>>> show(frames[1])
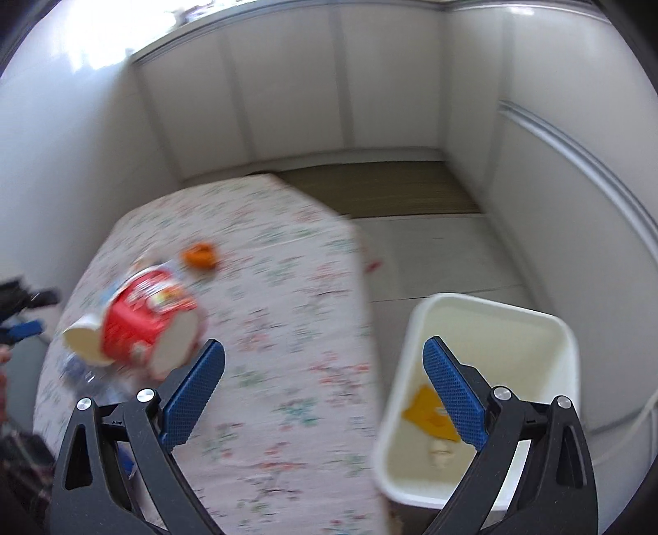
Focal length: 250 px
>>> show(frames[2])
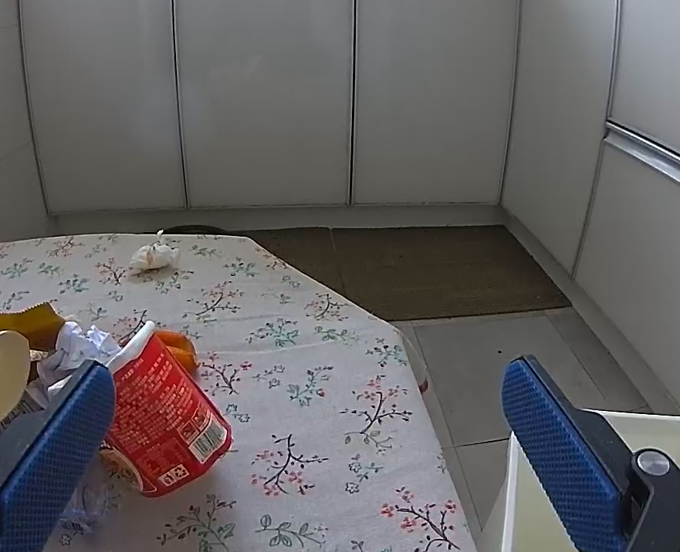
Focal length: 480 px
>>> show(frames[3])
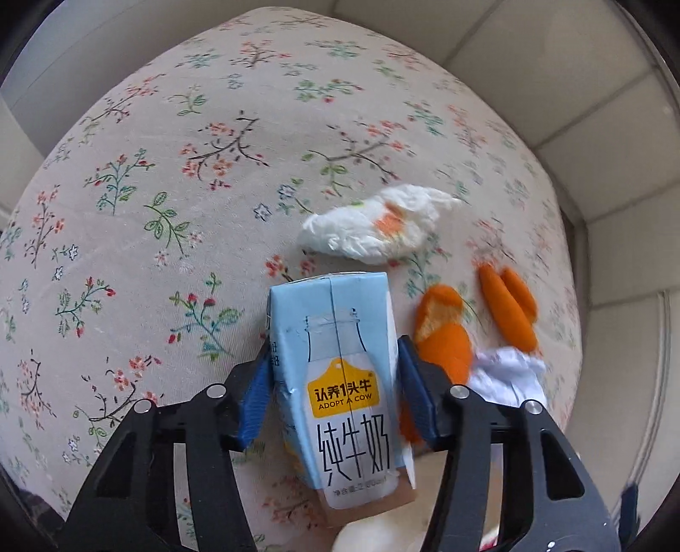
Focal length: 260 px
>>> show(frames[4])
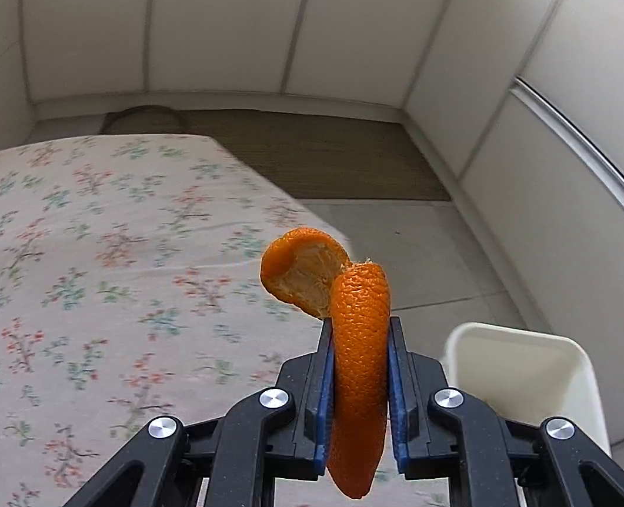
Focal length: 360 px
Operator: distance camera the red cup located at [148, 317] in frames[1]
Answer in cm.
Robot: 18.8
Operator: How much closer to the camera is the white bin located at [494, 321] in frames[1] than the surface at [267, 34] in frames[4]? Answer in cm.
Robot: 58.5
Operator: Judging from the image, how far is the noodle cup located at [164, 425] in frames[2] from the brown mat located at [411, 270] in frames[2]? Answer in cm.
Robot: 87.3
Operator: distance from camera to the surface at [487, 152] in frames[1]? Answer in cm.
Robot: 58.2
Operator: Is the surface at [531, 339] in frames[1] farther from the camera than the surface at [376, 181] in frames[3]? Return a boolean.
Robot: true
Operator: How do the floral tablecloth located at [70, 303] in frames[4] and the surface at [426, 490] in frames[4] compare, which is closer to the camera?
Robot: surface at [426, 490] in frames[4]
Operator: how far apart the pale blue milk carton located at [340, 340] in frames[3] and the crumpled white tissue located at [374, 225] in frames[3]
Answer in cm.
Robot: 5.8
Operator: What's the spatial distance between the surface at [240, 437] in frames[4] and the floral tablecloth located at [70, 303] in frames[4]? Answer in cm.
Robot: 31.7
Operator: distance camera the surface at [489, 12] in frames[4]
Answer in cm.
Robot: 66.6
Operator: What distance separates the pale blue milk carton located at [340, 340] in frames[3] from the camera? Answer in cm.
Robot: 9.8
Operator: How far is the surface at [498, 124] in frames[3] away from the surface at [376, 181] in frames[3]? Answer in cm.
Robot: 21.3
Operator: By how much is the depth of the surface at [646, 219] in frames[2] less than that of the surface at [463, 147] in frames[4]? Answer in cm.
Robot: 19.8
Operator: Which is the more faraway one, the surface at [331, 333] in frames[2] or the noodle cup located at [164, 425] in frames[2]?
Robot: surface at [331, 333] in frames[2]
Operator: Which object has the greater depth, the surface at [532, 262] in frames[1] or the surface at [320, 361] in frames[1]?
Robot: surface at [532, 262] in frames[1]
